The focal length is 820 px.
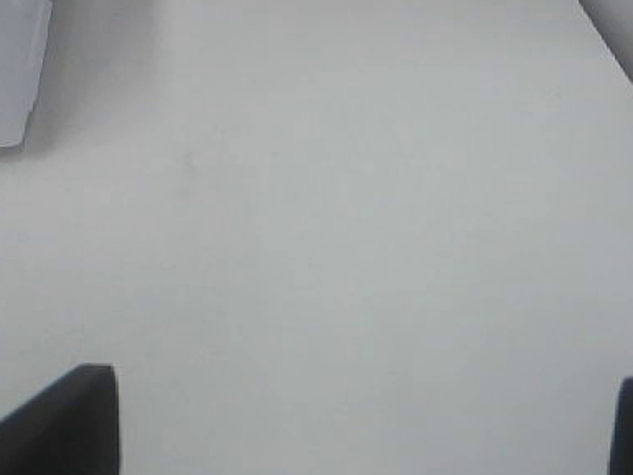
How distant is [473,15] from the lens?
2.019 feet

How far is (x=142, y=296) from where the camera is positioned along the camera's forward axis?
45.5 cm

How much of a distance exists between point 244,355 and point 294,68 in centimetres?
24.0

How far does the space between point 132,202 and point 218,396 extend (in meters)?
0.149

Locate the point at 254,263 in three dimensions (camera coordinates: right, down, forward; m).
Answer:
(-0.034, 0.014, 0.466)

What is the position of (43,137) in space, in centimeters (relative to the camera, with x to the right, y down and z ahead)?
(-17.5, -6.5, 54.5)

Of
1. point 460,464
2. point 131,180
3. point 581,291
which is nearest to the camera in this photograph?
point 460,464

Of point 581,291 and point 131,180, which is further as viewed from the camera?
point 131,180

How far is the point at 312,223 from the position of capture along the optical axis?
0.483m

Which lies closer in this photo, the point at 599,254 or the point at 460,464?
the point at 460,464

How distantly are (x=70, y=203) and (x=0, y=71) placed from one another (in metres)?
0.084

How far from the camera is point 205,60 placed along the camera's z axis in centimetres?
59.3

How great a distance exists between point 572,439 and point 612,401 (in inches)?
1.18

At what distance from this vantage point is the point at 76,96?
57.2 centimetres

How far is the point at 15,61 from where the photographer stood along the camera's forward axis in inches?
20.30

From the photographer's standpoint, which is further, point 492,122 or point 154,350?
point 492,122

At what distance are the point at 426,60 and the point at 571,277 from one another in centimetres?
21.1

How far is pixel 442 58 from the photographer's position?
0.582 meters

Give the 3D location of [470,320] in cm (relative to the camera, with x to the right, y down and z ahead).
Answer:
(8.1, 4.4, 43.1)

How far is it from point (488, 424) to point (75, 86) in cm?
36.6

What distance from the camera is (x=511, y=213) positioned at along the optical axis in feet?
1.575

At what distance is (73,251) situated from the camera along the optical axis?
18.87 inches

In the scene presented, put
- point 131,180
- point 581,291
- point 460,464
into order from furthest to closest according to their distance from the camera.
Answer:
point 131,180 > point 581,291 > point 460,464
